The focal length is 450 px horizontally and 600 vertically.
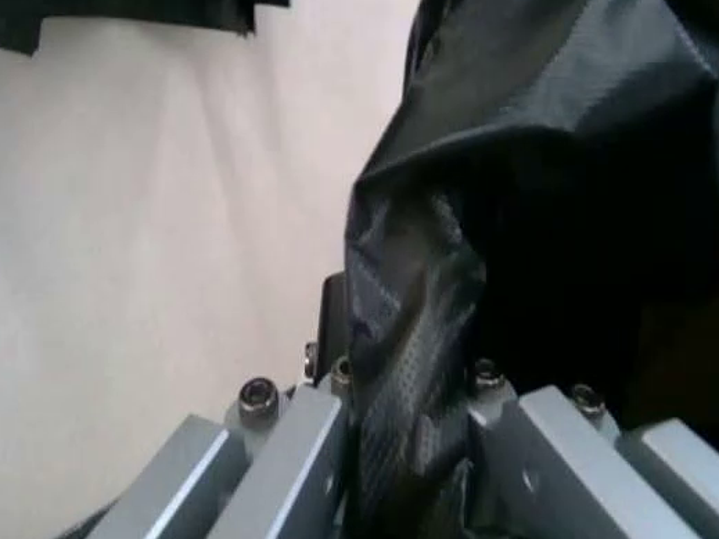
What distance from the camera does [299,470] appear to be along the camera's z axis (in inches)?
2.91

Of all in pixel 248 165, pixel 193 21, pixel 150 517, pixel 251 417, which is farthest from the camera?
pixel 248 165

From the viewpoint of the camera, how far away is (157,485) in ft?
0.232

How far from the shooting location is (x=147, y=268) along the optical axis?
404 millimetres

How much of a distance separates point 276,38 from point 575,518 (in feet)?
1.336

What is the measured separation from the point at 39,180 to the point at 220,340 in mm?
209

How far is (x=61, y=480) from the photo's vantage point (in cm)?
41.4

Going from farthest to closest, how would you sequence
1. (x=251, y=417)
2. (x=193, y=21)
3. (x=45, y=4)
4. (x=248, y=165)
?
(x=248, y=165) > (x=193, y=21) > (x=45, y=4) > (x=251, y=417)

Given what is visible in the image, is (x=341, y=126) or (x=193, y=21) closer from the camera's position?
(x=193, y=21)

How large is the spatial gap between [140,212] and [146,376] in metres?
0.130

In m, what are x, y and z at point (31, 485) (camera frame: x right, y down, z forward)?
(-0.296, 0.146, 0.395)

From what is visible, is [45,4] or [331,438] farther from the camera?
[45,4]

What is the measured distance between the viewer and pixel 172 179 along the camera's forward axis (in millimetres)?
392

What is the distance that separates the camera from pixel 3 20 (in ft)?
0.871

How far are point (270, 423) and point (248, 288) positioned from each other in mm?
401

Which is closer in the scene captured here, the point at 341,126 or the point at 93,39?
the point at 93,39

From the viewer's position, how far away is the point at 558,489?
7.4 cm

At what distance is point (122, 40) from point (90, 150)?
6.8 cm

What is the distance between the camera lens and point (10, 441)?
1.218 ft

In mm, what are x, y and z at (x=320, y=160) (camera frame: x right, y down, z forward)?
(-42, -90, 489)

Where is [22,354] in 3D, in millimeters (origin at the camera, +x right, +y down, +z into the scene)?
(-274, 52, 356)

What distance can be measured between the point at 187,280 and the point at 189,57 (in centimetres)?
15.7

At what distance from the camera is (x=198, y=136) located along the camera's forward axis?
1.299 ft
